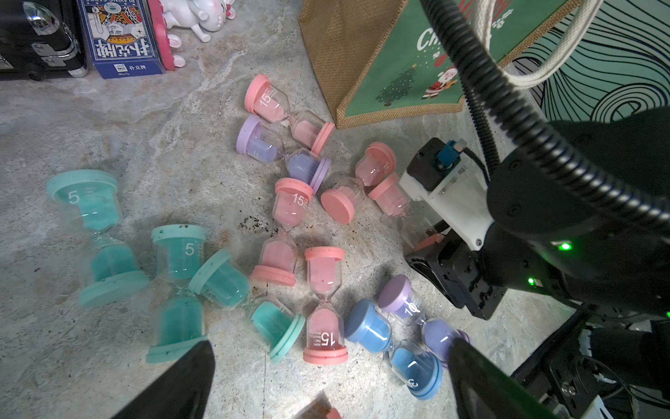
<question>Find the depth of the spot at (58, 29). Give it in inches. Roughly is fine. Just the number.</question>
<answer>8</answer>
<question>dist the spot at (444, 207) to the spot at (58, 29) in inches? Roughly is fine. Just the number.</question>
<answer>15</answer>
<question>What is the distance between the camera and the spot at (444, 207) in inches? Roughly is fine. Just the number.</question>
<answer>8</answer>
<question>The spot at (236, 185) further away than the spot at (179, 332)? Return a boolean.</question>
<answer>True</answer>
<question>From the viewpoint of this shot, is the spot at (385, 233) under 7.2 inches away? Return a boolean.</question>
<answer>False</answer>
